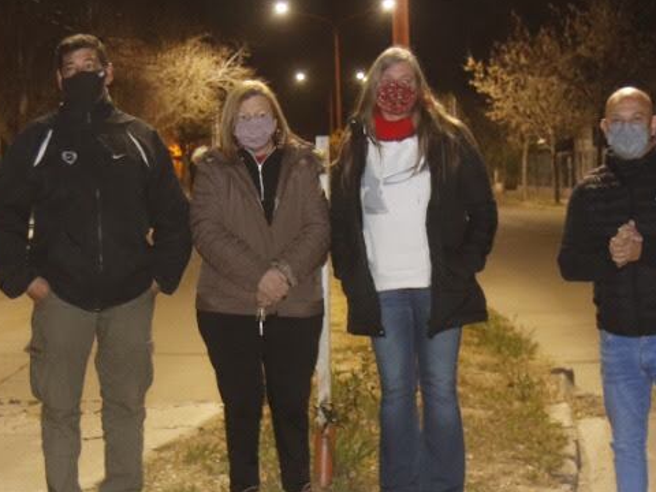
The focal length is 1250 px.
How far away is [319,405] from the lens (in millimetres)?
6638

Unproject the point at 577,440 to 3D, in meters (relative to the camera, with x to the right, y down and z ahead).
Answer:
(1.55, 1.21, 7.69)

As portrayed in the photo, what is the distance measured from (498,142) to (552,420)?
53.9 meters

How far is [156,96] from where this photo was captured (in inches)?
1576

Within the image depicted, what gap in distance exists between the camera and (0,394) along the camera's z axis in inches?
389

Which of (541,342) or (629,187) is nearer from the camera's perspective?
(629,187)

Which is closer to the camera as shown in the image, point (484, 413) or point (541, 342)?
point (484, 413)

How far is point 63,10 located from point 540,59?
1579 centimetres

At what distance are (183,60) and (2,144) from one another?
6.39 m

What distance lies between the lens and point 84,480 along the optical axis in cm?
704

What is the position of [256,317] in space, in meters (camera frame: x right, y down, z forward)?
(-0.33, 0.33, 5.75)

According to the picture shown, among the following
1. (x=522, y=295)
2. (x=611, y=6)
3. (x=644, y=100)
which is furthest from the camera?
(x=611, y=6)

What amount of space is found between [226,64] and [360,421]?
37.1 meters

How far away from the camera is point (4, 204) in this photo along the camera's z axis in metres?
5.48

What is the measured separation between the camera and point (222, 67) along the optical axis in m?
43.0

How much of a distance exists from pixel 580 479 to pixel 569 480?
17.8 inches

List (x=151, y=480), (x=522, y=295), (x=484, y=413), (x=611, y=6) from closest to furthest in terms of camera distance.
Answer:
(x=151, y=480) < (x=484, y=413) < (x=522, y=295) < (x=611, y=6)

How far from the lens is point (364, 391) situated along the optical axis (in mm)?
8586

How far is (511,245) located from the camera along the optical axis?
27.9 metres

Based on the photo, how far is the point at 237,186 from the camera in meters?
5.78

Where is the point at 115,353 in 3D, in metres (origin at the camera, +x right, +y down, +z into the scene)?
(-0.96, 0.49, 5.63)

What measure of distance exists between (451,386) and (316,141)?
188 centimetres

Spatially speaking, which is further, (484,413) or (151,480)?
(484,413)
